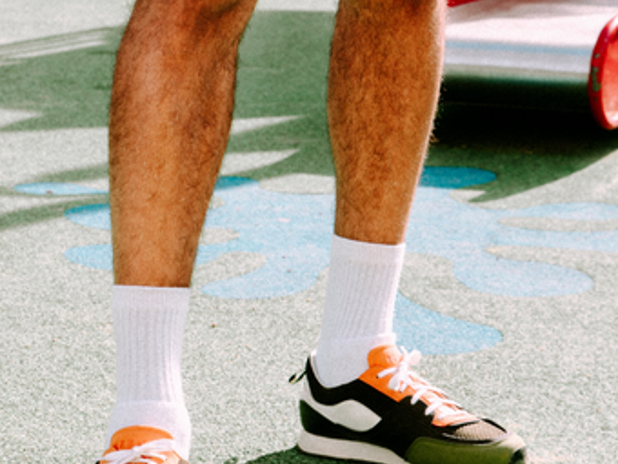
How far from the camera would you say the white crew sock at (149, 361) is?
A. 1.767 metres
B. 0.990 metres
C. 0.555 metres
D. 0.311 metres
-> A
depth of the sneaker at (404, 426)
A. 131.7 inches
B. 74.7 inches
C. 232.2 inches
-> B
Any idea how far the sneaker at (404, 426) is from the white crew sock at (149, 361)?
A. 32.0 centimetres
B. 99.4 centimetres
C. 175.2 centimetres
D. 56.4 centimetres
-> A
